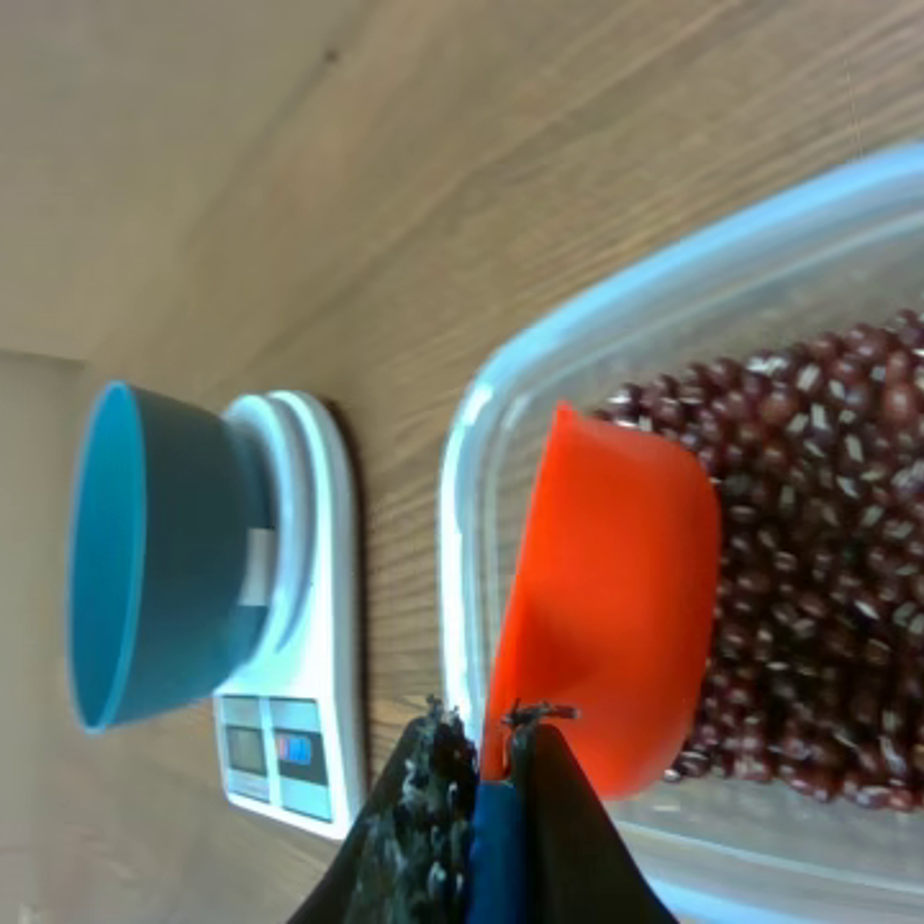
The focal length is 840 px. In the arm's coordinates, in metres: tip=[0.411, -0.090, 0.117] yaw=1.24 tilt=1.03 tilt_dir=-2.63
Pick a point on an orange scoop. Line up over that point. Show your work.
Orange scoop: pixel (604, 640)
Spot straight below the gripper: (911, 705)
Error right in the picture ≈ -0.009 m
Error up in the picture ≈ 0.013 m
Picture right, in the arm's axes = (cos(yaw), sin(yaw)) = (cos(1.24), sin(1.24)) = (0.325, 0.946)
Picture up, in the arm's axes = (-sin(yaw), cos(yaw)) = (-0.946, 0.325)
Move = error right · picture right + error up · picture up = -0.009 · (0.325, 0.946) + 0.013 · (-0.946, 0.325) = (-0.015, -0.004) m
Target = tip + move = (0.411, -0.090) + (-0.015, -0.004) = (0.396, -0.094) m
Distance to move = √((-0.015)² + (-0.004)²) = 0.016 m
Lined up before moving (within 0.02 m)? 0.016 < 0.02, so yes
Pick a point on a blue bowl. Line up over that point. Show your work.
Blue bowl: pixel (170, 509)
Spot straight below the gripper: (911, 705)
Error right in the picture ≈ -0.279 m
Error up in the picture ≈ 0.058 m
Picture right, in the arm's axes = (cos(yaw), sin(yaw)) = (cos(1.24), sin(1.24)) = (0.325, 0.946)
Picture up, in the arm's axes = (-sin(yaw), cos(yaw)) = (-0.946, 0.325)
Move = error right · picture right + error up · picture up = -0.279 · (0.325, 0.946) + 0.058 · (-0.946, 0.325) = (-0.146, -0.245) m
Target = tip + move = (0.411, -0.090) + (-0.146, -0.245) = (0.265, -0.335) m
Distance to move = √((-0.146)² + (-0.245)²) = 0.285 m
Lined up before moving (within 0.02 m)? 0.285 ≥ 0.02, so no
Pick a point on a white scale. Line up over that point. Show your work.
White scale: pixel (291, 696)
Spot straight below the gripper: (911, 705)
Error right in the picture ≈ -0.314 m
Error up in the picture ≈ -0.025 m
Picture right, in the arm's axes = (cos(yaw), sin(yaw)) = (cos(1.24), sin(1.24)) = (0.325, 0.946)
Picture up, in the arm's axes = (-sin(yaw), cos(yaw)) = (-0.946, 0.325)
Move = error right · picture right + error up · picture up = -0.314 · (0.325, 0.946) + (-0.025) · (-0.946, 0.325) = (-0.078, -0.305) m
Target = tip + move = (0.411, -0.090) + (-0.078, -0.305) = (0.333, -0.395) m
Distance to move = √((-0.078)² + (-0.305)²) = 0.315 m
Lined up before moving (within 0.02 m)? 0.315 ≥ 0.02, so no
